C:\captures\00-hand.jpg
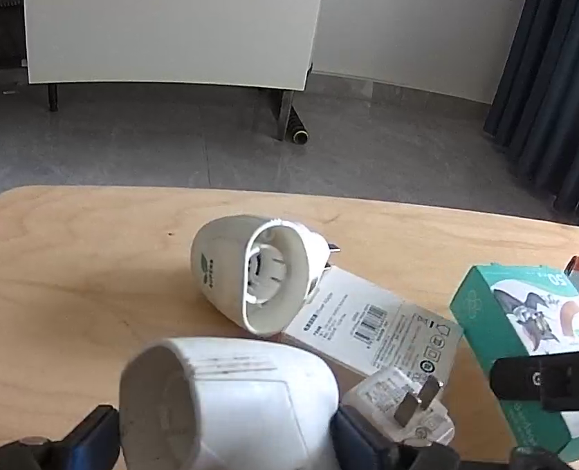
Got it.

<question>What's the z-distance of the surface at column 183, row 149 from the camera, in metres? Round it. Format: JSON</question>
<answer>{"estimate_m": 1.2}</answer>
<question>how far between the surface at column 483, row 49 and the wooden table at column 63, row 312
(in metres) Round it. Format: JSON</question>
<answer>{"estimate_m": 1.7}</answer>
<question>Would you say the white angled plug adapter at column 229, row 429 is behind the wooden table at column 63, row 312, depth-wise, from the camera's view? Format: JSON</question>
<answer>{"estimate": false}</answer>
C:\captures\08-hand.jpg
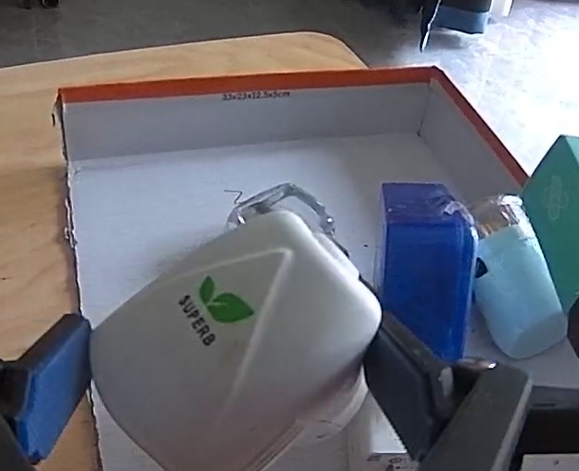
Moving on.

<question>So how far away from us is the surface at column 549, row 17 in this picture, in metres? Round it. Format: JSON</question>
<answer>{"estimate_m": 1.6}</answer>
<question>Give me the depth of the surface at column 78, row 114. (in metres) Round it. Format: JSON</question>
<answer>{"estimate_m": 0.4}</answer>
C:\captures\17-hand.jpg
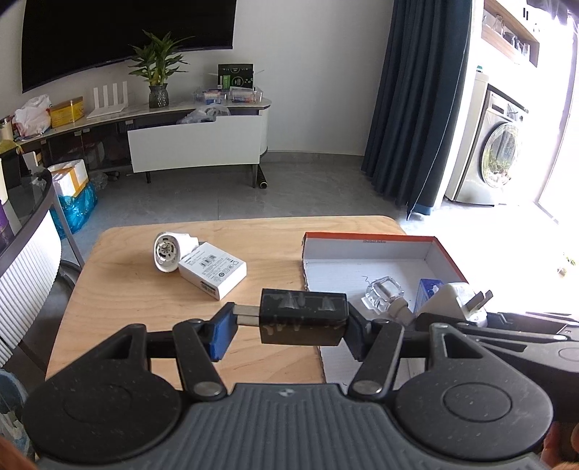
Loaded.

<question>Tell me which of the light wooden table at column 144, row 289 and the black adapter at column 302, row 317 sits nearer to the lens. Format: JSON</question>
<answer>{"estimate": "black adapter"}</answer>
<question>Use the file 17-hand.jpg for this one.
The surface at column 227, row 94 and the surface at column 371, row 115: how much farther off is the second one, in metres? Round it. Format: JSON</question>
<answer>{"estimate_m": 0.4}</answer>
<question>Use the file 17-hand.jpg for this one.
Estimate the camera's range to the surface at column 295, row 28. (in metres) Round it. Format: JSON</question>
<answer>{"estimate_m": 1.2}</answer>
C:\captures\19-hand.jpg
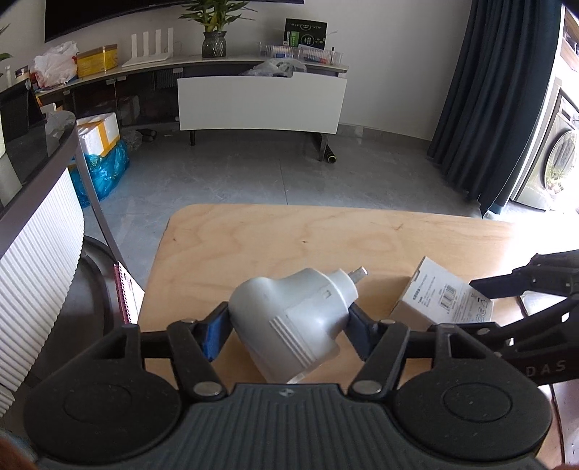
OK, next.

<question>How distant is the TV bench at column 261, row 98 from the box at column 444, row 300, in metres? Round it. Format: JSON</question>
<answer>{"estimate_m": 0.9}</answer>
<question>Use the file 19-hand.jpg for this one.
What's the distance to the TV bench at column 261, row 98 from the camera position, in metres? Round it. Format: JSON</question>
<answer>{"estimate_m": 0.9}</answer>
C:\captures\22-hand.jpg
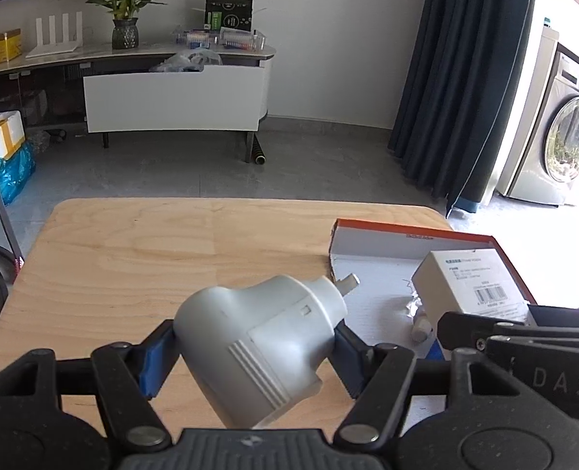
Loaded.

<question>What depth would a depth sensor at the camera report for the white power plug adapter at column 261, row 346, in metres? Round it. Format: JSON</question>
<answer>{"estimate_m": 0.1}</answer>
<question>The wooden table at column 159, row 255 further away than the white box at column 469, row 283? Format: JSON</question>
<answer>{"estimate": true}</answer>
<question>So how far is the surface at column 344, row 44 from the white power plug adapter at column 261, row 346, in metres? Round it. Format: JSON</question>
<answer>{"estimate_m": 1.7}</answer>
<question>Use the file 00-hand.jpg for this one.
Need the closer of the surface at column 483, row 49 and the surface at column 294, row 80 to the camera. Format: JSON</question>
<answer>{"estimate": "surface at column 294, row 80"}</answer>
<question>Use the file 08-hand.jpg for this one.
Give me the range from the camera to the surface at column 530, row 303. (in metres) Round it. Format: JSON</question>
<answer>{"estimate_m": 0.3}</answer>
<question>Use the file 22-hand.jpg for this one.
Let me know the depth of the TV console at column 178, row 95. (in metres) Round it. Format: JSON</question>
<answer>{"estimate_m": 1.1}</answer>
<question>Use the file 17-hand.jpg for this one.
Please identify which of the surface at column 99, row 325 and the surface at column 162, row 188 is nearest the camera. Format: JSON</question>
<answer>{"estimate": "surface at column 99, row 325"}</answer>
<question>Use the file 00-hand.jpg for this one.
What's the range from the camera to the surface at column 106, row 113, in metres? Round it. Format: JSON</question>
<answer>{"estimate_m": 1.3}</answer>
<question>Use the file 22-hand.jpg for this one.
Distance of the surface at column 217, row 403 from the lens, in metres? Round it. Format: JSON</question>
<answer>{"estimate_m": 0.1}</answer>
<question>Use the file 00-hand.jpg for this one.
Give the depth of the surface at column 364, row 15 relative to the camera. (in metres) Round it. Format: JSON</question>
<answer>{"estimate_m": 1.5}</answer>
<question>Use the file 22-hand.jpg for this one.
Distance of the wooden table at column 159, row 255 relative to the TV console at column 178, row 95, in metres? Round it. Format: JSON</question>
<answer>{"estimate_m": 0.9}</answer>
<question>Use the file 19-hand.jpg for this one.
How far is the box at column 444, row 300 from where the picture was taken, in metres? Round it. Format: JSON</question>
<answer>{"estimate_m": 0.2}</answer>
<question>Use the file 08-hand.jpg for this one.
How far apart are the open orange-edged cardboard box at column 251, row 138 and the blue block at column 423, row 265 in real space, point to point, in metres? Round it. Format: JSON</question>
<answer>{"estimate_m": 0.2}</answer>
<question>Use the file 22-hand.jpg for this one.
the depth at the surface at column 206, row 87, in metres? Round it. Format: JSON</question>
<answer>{"estimate_m": 1.1}</answer>
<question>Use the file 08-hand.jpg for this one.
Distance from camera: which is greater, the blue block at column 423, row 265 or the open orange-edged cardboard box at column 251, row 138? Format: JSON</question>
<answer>{"estimate": "open orange-edged cardboard box"}</answer>
